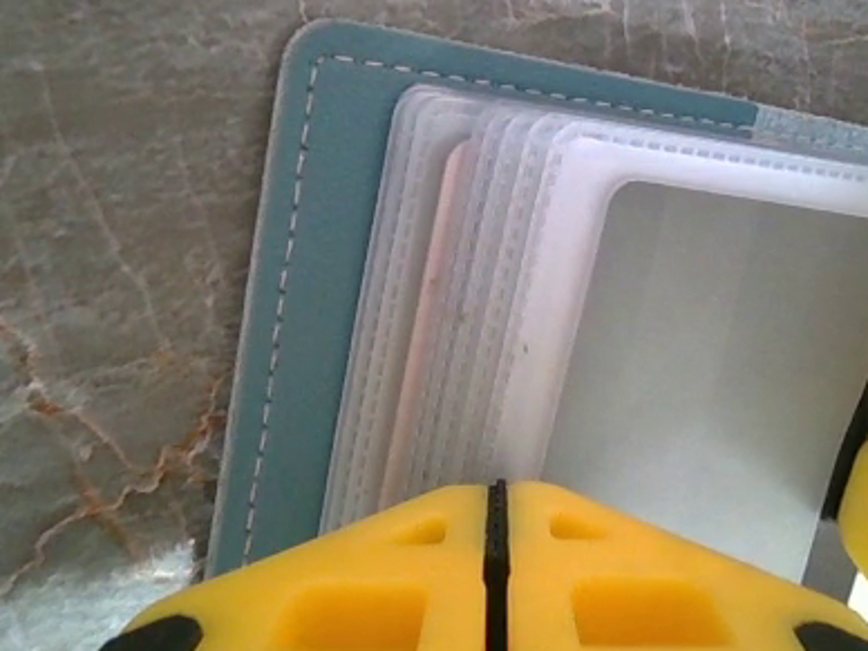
Operator: Which direction and how far sideways to align the fingertips with the wallet?
Robot: right 14 mm
Operator: How far forward of the tool tip is the wallet, along the tool axis?
Robot: 14 mm
Operator: In the tool frame, where vertically is the wallet compared with the gripper's line of pointing?
Robot: up 21 mm
